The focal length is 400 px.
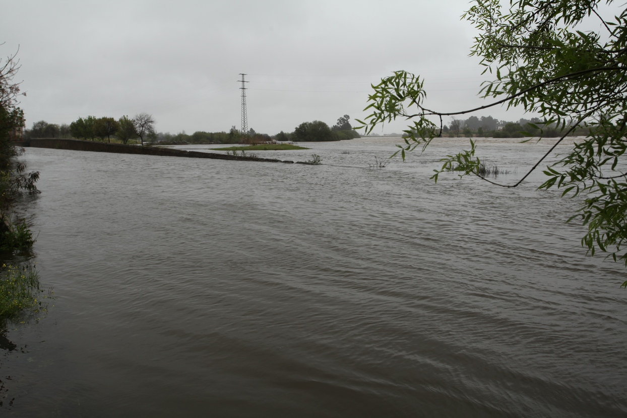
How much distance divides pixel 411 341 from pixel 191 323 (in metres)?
2.94

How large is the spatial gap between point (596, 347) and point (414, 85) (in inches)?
158

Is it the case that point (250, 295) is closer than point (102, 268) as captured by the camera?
Yes

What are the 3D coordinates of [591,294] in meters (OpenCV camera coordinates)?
(4.37, 1.34, 6.27)

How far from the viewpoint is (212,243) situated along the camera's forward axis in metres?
9.55

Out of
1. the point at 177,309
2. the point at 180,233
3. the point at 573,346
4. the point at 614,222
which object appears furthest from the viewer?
the point at 180,233

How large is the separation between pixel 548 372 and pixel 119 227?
10371 millimetres

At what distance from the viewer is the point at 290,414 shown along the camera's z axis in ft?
12.3

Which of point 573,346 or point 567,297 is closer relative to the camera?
point 573,346

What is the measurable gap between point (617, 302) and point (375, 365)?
412 cm

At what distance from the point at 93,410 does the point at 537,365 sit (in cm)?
461

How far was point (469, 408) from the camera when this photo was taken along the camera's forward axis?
3822 millimetres

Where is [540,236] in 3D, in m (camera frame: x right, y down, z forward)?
(5.59, 0.68, 9.85)

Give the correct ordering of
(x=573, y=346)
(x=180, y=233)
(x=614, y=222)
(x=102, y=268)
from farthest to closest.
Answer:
(x=180, y=233) > (x=102, y=268) > (x=573, y=346) > (x=614, y=222)

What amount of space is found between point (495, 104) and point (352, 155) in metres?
46.7

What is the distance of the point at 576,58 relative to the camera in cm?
328

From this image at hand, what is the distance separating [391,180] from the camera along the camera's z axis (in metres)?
22.8

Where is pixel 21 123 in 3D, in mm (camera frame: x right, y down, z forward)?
(-9360, -2734, 12820)

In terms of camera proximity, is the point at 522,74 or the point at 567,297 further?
the point at 567,297

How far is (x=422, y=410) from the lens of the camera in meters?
3.83

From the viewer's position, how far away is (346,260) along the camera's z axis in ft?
26.8

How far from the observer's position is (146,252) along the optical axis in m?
8.71

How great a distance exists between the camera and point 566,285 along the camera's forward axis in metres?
6.67
